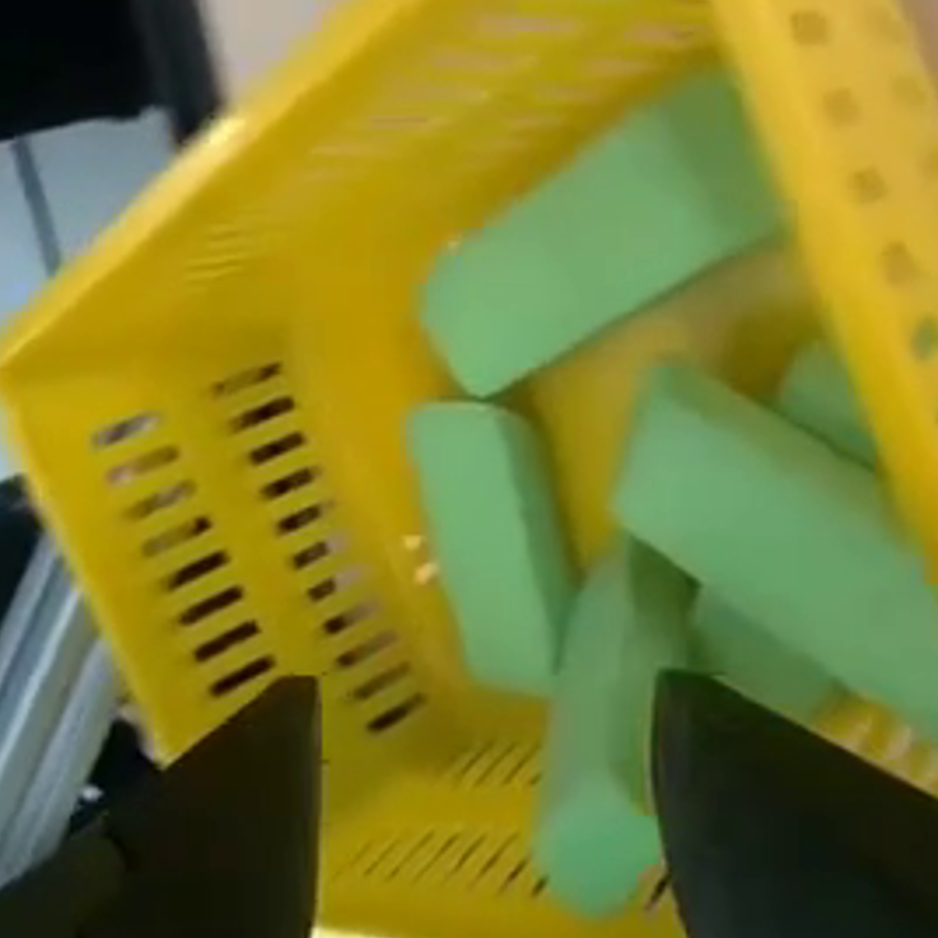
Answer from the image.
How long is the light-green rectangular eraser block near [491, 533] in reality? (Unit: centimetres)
Probably 5.1 cm.
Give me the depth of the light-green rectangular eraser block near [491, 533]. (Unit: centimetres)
18.6 cm or so.
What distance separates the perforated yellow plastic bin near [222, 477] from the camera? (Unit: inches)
Its depth is about 8.3 in.
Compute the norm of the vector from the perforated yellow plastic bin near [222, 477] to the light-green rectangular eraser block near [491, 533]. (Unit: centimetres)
Approximately 5.5 cm.
